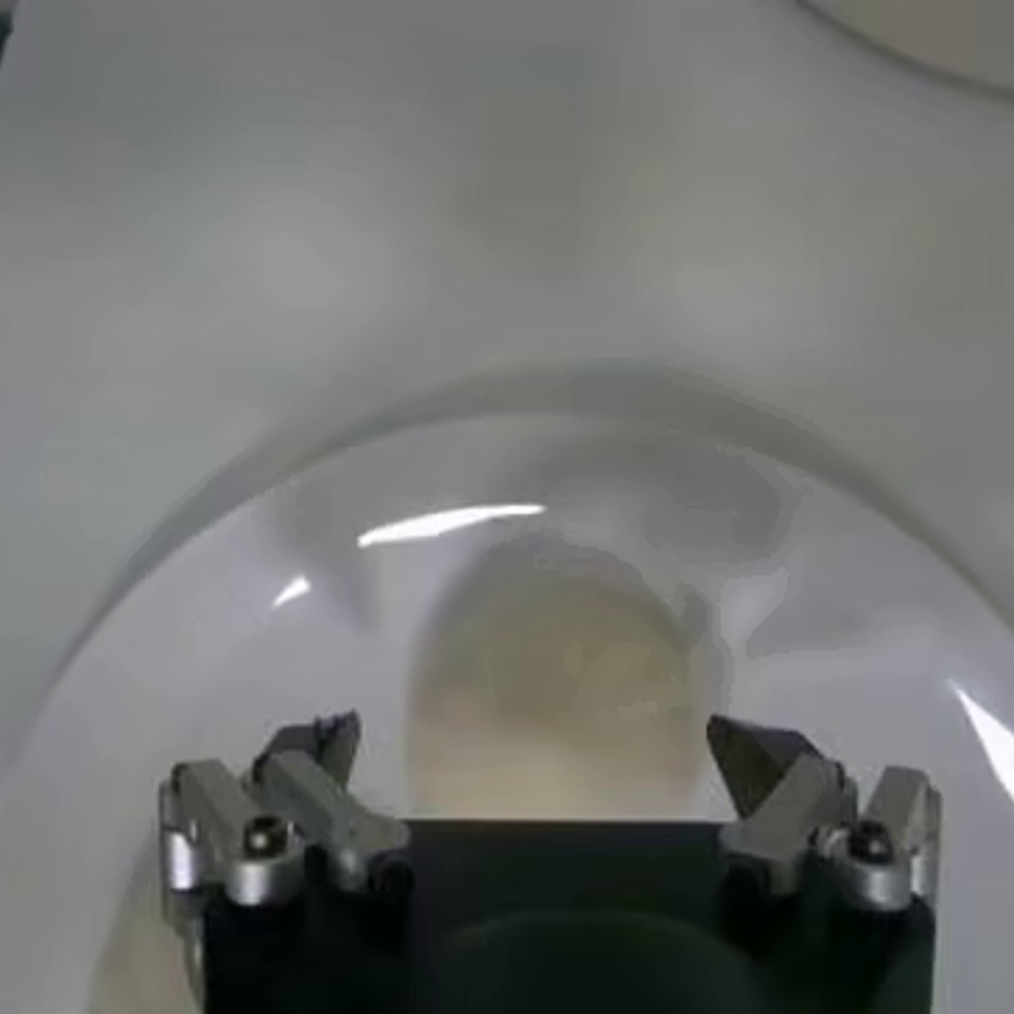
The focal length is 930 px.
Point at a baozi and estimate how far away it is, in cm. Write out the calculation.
Position in the image: (568, 674)
Opposite edges: (412, 696), (694, 696)
Span in pixels = 694 - 412 = 282 px
Physical span ≈ 7.9 cm
Depth = focal length × physical span / span in pixels = 930 × 7.9 / 282 = 26.1 cm
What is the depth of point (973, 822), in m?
0.246
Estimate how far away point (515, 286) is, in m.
0.290
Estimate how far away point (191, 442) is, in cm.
29.0
